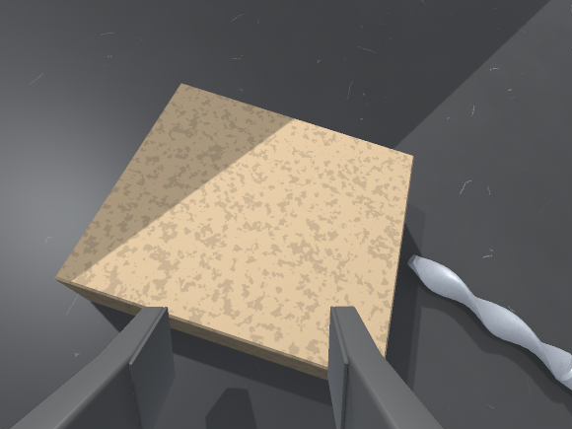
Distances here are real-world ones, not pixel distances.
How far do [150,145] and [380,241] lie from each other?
98mm

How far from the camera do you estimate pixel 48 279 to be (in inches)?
5.41

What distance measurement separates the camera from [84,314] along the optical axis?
0.133 m

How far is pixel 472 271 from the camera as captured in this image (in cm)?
16.3

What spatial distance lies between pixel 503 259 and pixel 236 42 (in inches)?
7.76

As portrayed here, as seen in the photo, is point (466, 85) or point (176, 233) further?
point (466, 85)

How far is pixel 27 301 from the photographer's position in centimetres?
13.3

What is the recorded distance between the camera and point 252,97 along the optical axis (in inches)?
7.81

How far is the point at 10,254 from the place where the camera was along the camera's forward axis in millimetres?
140

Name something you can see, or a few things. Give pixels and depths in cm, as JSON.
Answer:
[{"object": "box", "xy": [250, 230], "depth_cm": 12.6}]

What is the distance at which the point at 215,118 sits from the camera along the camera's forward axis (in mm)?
148

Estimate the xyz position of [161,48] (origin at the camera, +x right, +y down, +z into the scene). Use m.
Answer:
(-0.075, -0.100, 0.207)

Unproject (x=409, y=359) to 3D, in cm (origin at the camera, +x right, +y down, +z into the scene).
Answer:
(5.1, 6.0, 14.0)

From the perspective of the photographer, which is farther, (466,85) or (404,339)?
(466,85)

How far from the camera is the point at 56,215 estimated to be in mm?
150

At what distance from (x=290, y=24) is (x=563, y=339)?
0.773 ft

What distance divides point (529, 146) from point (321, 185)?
15.2 cm

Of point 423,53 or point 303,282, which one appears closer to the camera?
point 303,282
